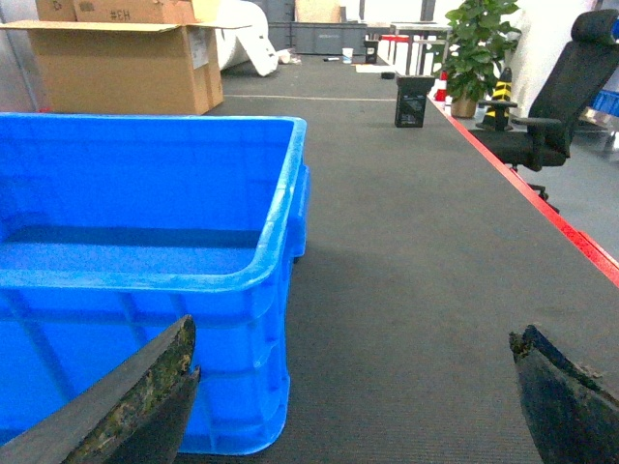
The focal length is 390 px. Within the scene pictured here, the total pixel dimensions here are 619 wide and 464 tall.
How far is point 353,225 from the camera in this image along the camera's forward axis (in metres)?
0.60

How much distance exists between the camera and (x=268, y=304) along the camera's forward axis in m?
0.23

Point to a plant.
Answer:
[474,49]

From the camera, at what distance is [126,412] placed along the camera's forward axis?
70 millimetres

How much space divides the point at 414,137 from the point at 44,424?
1.03 meters

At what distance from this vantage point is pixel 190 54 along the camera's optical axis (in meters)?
1.07

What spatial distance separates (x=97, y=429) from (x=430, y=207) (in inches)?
25.57

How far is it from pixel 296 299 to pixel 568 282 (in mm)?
333

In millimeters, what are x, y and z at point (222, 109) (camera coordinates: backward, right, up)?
(-1259, -302, 423)

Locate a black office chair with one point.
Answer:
(561, 107)

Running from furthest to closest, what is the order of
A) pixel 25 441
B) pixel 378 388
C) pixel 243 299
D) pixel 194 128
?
pixel 194 128 > pixel 378 388 > pixel 243 299 > pixel 25 441

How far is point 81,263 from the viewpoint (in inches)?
19.17

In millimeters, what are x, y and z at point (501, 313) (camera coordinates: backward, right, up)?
(-422, 202, -80)

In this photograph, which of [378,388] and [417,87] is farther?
[417,87]

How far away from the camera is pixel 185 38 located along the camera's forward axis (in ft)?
3.42

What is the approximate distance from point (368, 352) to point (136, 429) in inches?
12.58

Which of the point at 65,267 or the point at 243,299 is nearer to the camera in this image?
the point at 243,299

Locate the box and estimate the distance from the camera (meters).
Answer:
(156, 251), 0.505 meters

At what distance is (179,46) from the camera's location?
1051 mm

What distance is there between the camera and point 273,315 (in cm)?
24.1
